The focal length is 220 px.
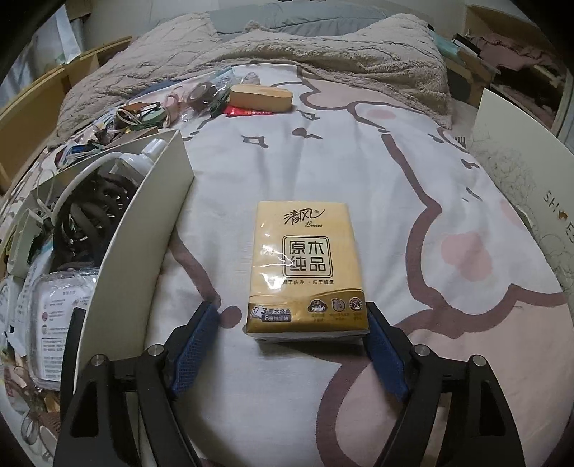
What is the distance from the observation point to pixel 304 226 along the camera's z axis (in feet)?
0.360

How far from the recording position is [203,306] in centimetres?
10.3

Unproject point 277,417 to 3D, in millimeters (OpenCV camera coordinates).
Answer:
(-5, 76, 79)

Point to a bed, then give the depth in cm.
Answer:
(359,172), 17.1 cm

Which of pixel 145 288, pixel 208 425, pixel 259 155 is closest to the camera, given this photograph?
pixel 208 425

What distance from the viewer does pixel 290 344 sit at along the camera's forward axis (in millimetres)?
99

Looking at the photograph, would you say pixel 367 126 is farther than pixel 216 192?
Yes

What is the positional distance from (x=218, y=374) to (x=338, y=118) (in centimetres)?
28.0

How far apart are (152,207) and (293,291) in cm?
9.8

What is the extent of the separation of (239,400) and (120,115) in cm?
43.5

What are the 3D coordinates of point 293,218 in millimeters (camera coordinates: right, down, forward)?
(3, -15, 112)

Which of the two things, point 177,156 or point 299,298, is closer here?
point 299,298

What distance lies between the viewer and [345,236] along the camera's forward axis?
107mm

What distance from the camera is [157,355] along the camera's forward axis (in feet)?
0.216

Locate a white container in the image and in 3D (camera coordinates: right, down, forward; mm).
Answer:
(143, 229), at (-83, -10, 107)

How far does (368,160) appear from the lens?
0.180 m

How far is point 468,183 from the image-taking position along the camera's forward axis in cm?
16.2

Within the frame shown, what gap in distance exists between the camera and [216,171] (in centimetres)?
17.6

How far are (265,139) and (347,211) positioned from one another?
137 mm

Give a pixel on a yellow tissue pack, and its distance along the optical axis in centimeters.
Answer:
[305, 266], 9.8 centimeters
